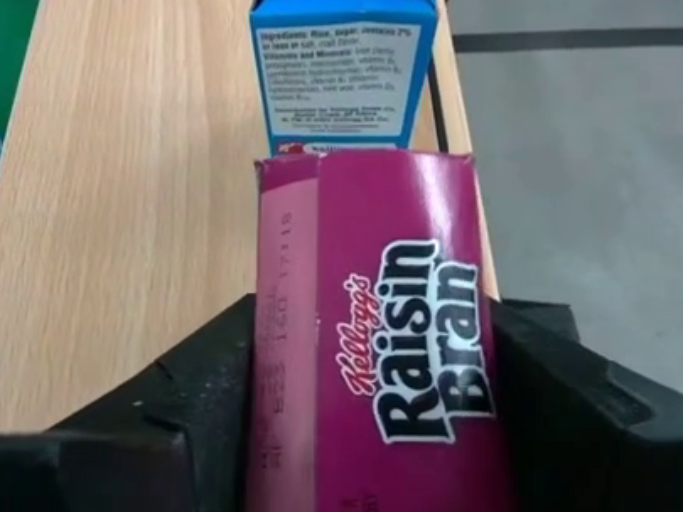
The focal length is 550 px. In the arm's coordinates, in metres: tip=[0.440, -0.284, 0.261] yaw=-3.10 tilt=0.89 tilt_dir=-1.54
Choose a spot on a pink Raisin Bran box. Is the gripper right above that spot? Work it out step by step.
Pink Raisin Bran box: at (370, 352)
Spot straight below the gripper: (377, 320)
Offset right in the picture ≈ -0.005 m
Offset up in the picture ≈ -0.015 m
Picture right, in the arm's axes = (cos(yaw), sin(yaw)) = (cos(-3.10), sin(-3.10)) = (-0.999, -0.042)
Picture up, in the arm's axes = (-sin(yaw), cos(yaw)) = (0.042, -0.999)
Move = offset right · picture right + offset up · picture up = -0.005 · (-0.999, -0.042) + (-0.015) · (0.042, -0.999) = (0.004, 0.015) m
New position = tip + move = (0.440, -0.284) + (0.004, 0.015) = (0.444, -0.269) m
Length of the move = √(0.004² + 0.015²) = 0.016 m
Lined up (within 0.02 m)? 0.016 < 0.02, so yes
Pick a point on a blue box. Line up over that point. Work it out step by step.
Blue box: at (343, 48)
Spot straight below the gripper: (377, 320)
Offset right in the picture ≈ -0.008 m
Offset up in the picture ≈ 0.059 m
Picture right, in the arm's axes = (cos(yaw), sin(yaw)) = (cos(-3.10), sin(-3.10)) = (-0.999, -0.042)
Picture up, in the arm's axes = (-sin(yaw), cos(yaw)) = (0.042, -0.999)
Move = offset right · picture right + offset up · picture up = -0.008 · (-0.999, -0.042) + 0.059 · (0.042, -0.999) = (0.010, -0.059) m
New position = tip + move = (0.440, -0.284) + (0.010, -0.059) = (0.450, -0.343) m
Length of the move = √(0.010² + (-0.059)²) = 0.060 m
Lined up before moving (within 0.02 m)? 0.060 ≥ 0.02, so no
